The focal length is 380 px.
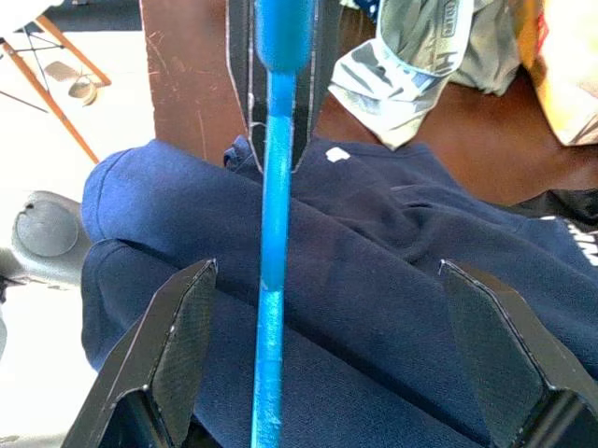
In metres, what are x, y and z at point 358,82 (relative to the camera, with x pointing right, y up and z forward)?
(0.061, 0.142, 0.386)

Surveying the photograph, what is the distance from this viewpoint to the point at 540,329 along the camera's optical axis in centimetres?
7.6

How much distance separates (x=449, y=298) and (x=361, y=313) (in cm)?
4.6

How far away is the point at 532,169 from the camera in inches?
14.88

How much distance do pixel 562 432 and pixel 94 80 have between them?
4.072 feet

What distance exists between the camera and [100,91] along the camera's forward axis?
41.39 inches

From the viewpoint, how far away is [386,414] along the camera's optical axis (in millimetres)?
124

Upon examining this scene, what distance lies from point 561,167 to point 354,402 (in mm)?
377

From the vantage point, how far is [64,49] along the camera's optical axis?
1.051m

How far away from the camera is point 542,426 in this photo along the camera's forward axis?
0.067 meters

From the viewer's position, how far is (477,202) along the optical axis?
0.920 ft

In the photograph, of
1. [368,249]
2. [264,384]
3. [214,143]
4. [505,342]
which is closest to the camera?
[505,342]

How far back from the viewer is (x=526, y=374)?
0.070 m

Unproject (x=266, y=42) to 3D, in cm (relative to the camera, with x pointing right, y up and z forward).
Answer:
(-0.7, 4.0, 8.4)

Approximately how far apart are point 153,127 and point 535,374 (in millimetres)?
324

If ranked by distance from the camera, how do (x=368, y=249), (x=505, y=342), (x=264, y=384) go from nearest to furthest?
(x=505, y=342) → (x=264, y=384) → (x=368, y=249)

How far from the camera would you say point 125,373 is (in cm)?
6.7

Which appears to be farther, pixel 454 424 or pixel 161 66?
pixel 161 66

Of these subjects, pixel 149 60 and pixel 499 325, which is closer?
pixel 499 325

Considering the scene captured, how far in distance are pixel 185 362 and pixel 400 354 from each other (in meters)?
0.084

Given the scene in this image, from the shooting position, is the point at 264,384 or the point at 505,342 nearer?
the point at 505,342

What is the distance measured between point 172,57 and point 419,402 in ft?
1.191

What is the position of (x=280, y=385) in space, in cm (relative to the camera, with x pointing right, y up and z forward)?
(-0.6, -5.4, 12.2)
